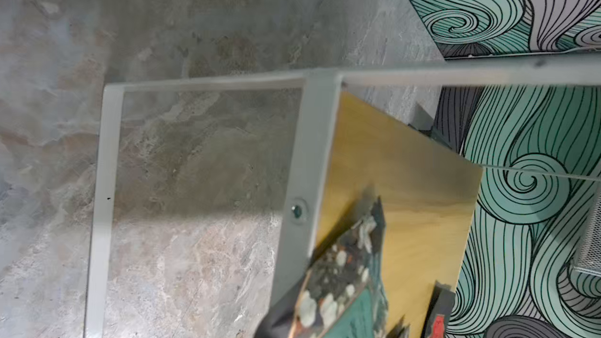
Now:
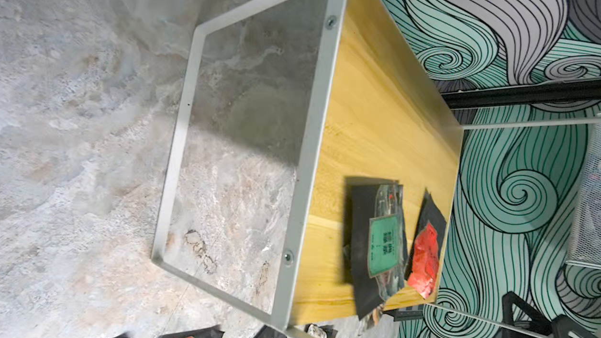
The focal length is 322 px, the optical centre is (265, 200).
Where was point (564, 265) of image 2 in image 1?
[568, 264]
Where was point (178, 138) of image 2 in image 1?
[98, 246]
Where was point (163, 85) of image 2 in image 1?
[61, 186]
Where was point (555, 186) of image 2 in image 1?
[569, 174]
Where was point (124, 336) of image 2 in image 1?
out of view
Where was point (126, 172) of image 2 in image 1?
[21, 322]
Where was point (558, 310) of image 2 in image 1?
[556, 308]
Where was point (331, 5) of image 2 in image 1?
[297, 176]
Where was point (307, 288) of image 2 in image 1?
out of view
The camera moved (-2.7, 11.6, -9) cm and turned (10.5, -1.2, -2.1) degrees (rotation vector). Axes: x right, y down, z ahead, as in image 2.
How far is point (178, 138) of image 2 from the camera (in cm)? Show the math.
In image 1: (98, 246)
Lens distortion: small
Corrected for the turn = (98, 246) rotated by (-10.5, 1.2, 2.1) degrees = (97, 301)
Disparity in y = 301 - 138 = 163 px
Pixels from centre = 301 - 200 = 101 px
Depth = (focal length * move down - pixels from centre * move ahead) / disparity = (322 * 11.6 - 101 * (-9)) / 163 = (3735.2 - (-909)) / 163 = 4644.2 / 163 = 28.5 cm
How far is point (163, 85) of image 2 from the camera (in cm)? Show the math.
In image 1: (61, 186)
Lens distortion: small, but non-square pixels can throw off triangulation
Depth by eye ≈ 28.0 cm
